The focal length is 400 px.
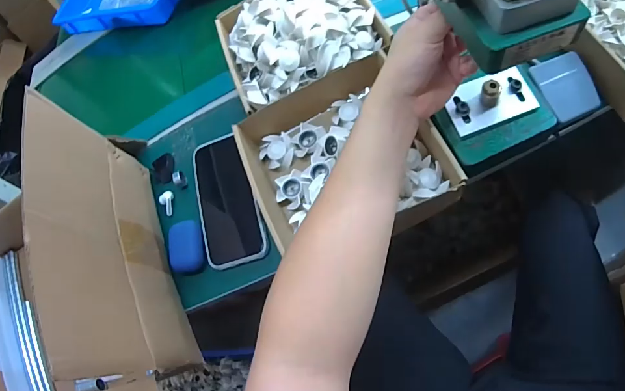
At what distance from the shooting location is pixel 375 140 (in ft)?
1.131

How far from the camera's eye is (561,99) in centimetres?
39.7

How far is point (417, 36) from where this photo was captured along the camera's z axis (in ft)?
1.074

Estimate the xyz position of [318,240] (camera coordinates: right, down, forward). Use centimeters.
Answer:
(0.4, 3.7, 33.0)

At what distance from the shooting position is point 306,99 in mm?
503

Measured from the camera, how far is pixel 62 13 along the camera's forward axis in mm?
769

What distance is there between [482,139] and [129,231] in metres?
0.405

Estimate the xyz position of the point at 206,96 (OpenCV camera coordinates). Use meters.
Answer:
(-0.162, -0.139, 0.567)

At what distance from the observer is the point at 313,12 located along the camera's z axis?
44.7 cm

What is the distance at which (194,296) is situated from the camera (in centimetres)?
48.7

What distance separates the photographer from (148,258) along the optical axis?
0.434 m

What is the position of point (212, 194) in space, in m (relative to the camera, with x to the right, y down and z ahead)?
(-0.129, 0.001, 0.504)

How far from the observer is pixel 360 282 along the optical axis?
0.334m
